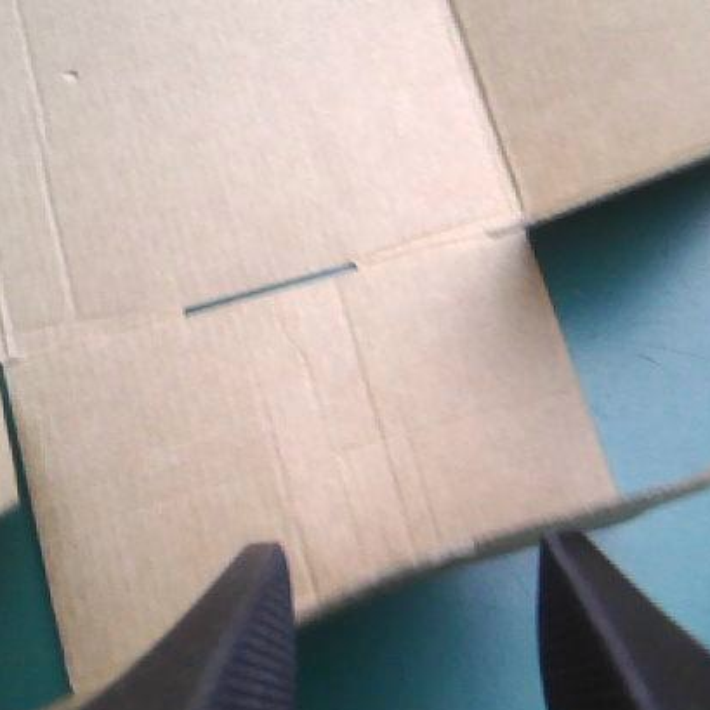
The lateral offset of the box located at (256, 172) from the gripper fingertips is 2.0 in left.
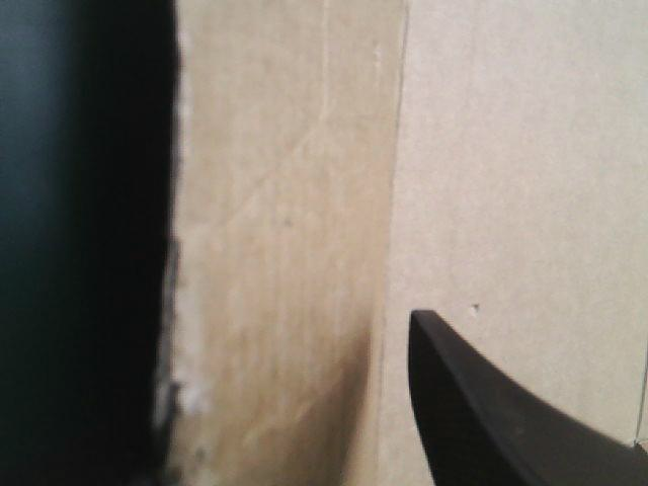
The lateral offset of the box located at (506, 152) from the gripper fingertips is 2.6 in right.
